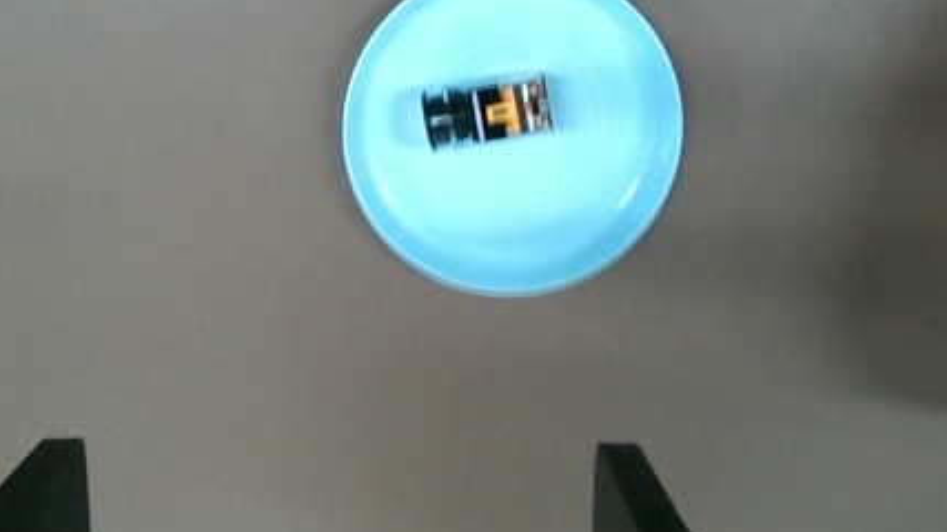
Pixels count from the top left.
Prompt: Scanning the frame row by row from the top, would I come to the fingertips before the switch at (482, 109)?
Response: No.

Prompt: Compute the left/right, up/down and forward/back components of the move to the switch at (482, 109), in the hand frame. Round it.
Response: Right by 6 centimeters / up by 7 centimeters / forward by 29 centimeters.

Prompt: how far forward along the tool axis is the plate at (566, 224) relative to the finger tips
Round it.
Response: Approx. 33 centimeters.

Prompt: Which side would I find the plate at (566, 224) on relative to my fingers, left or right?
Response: Right.

